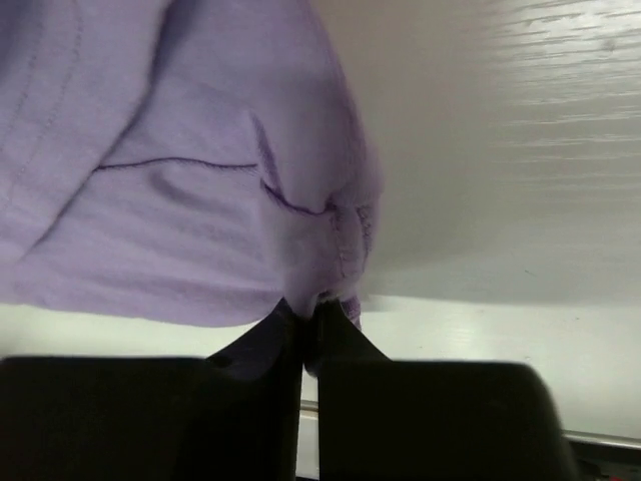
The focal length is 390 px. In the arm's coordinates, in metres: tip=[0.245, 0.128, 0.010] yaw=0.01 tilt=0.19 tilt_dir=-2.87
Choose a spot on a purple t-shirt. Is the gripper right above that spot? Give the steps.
Purple t-shirt: at (190, 180)
Going straight down, the gripper lands at: (314, 285)
Gap right in the image ≈ -0.035 m
Gap up in the image ≈ 0.049 m
Image right, in the arm's axes = (cos(yaw), sin(yaw)) = (cos(0.01), sin(0.01)) = (1.000, 0.010)
Image up, in the arm's axes = (-sin(yaw), cos(yaw)) = (-0.010, 1.000)
Move = gap right * image right + gap up * image up = -0.035 * (1.000, 0.010) + 0.049 * (-0.010, 1.000) = (-0.035, 0.049) m
Goal = tip + move = (0.245, 0.128) + (-0.035, 0.049) = (0.210, 0.177) m
Distance to move = sqrt((-0.035)^2 + 0.049^2) = 0.060 m
Lined up (within 0.02 m)? 0.060 >= 0.02, so no
